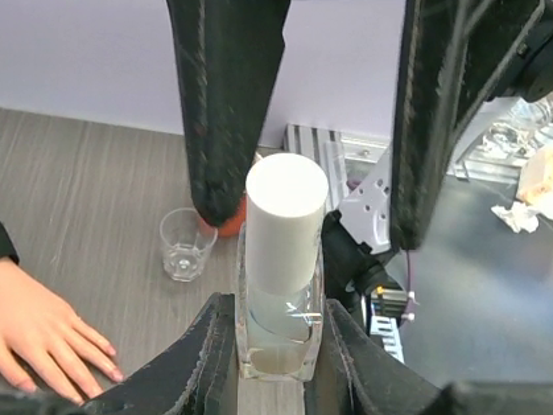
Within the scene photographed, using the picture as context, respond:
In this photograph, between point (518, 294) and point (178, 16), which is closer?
point (178, 16)

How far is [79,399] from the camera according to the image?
1.620ft

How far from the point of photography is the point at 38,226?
2.048ft

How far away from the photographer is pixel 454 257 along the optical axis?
745 millimetres

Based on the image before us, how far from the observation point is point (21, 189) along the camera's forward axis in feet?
2.143

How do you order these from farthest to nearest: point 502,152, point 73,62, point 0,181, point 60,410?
point 502,152 → point 73,62 → point 0,181 → point 60,410

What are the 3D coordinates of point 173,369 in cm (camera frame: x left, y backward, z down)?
(1.8, -8.8, 2.8)

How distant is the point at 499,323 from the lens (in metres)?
0.685

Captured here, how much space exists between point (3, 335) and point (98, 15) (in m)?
0.407

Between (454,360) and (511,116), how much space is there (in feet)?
1.614

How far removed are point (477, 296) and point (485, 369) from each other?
4.33 inches

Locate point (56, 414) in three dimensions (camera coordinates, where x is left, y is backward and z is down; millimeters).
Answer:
(17, -38, 15)

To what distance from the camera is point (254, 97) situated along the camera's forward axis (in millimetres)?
122

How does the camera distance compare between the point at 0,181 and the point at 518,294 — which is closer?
the point at 0,181

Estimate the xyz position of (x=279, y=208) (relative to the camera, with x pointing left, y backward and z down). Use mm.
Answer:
(-1, -96, 0)

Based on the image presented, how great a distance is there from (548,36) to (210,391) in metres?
0.372

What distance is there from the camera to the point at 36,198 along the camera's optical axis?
64.9 centimetres

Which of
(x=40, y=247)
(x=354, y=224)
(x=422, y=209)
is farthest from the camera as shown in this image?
(x=40, y=247)

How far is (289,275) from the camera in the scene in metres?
0.109

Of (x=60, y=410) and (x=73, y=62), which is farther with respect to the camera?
(x=73, y=62)

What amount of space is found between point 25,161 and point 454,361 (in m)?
0.605

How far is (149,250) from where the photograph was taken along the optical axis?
638 mm

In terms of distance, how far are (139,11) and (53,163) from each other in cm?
22.5
